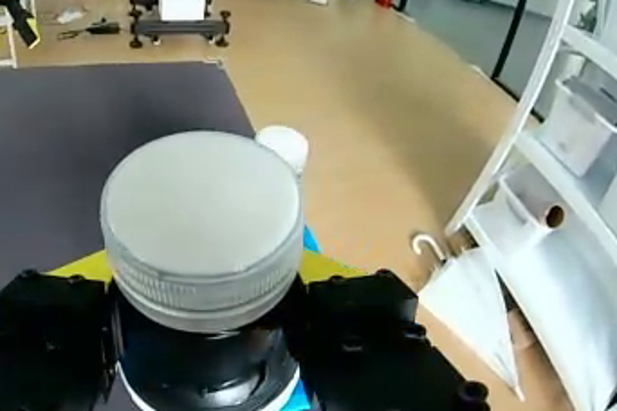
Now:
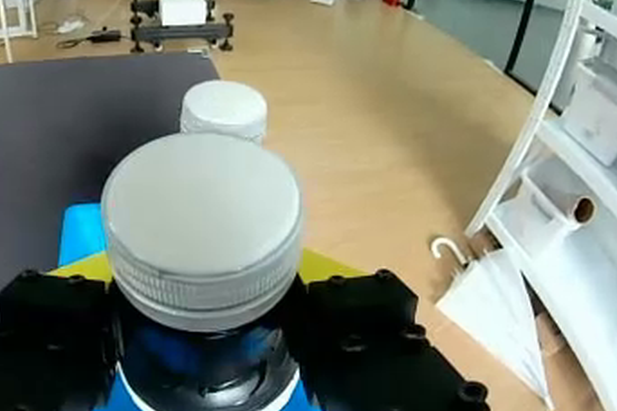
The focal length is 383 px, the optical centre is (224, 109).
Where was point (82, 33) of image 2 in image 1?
[81, 24]
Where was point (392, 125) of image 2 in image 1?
[379, 125]
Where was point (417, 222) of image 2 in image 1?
[400, 219]
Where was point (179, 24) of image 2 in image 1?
[178, 19]
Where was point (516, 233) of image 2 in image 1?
[492, 234]
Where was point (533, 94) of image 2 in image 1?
[516, 100]
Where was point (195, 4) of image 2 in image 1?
[194, 0]
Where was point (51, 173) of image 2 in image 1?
[97, 175]
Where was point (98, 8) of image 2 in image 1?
out of view
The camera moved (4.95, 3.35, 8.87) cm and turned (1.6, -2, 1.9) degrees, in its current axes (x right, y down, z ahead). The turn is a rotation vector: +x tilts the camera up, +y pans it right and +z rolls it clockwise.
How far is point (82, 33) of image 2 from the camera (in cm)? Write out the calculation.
In image 1: (81, 24)
Lens distortion: too large to triangulate
Estimated depth ≈ 270.5 cm
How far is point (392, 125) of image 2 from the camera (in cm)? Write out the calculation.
In image 1: (379, 125)
Lens distortion: too large to triangulate
Estimated depth ≈ 194.1 cm
